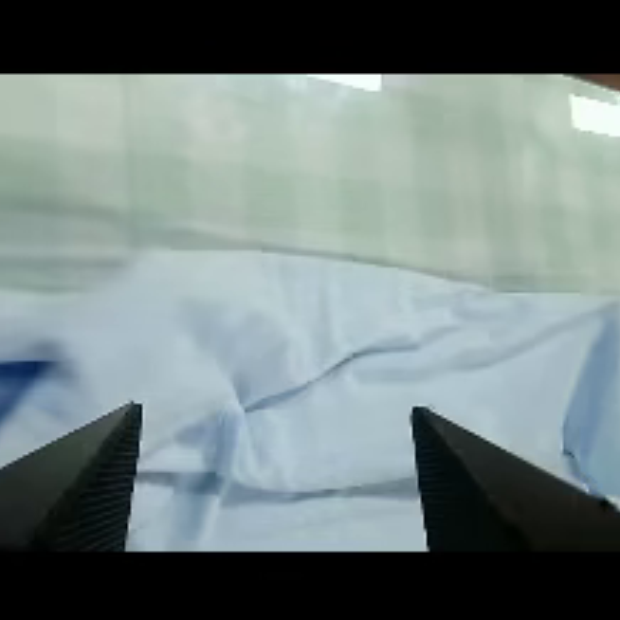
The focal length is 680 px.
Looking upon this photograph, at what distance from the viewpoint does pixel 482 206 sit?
55.2cm

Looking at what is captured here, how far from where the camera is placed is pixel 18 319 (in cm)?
33.0

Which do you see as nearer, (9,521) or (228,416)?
(9,521)

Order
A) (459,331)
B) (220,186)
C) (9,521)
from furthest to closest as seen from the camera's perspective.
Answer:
(459,331)
(220,186)
(9,521)

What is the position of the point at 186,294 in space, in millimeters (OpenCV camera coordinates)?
(-70, -9, 385)

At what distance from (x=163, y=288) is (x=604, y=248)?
0.445 meters

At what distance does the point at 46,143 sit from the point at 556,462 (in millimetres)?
443

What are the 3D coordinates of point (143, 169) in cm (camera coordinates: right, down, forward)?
(-9.4, -7.9, 38.4)

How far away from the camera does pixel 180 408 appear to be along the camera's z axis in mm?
373

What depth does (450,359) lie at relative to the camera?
0.503m

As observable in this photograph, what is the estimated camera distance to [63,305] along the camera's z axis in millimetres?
344

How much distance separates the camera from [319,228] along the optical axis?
452 millimetres

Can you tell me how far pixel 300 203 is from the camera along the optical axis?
1.464 feet

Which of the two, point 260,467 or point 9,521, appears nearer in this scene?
point 9,521

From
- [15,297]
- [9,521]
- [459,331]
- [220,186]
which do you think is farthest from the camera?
[459,331]

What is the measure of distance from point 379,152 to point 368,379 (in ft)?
0.543

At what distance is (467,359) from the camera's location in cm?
51.4

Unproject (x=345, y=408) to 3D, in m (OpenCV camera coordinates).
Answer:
(0.023, 0.063, 0.440)

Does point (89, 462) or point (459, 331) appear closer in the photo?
point (89, 462)

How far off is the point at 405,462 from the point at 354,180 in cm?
19.6

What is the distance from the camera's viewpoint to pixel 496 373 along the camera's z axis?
53.0 cm

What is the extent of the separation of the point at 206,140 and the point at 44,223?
0.114 meters

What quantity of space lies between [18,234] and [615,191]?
0.559m
